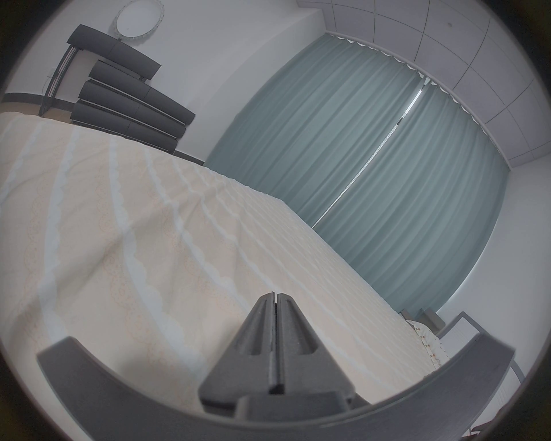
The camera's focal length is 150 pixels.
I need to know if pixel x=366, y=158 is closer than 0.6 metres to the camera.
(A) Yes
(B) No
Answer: (B)
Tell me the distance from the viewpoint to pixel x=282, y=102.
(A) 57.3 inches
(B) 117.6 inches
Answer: (A)
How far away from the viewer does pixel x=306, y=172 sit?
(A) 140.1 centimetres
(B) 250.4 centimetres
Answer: (A)
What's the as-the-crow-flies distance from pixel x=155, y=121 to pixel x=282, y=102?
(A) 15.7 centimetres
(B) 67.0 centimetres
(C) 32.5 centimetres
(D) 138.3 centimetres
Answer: (D)
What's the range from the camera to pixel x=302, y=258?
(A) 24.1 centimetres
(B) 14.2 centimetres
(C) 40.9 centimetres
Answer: (C)
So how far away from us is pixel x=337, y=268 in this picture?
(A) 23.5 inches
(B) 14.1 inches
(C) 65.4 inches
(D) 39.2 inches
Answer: (A)
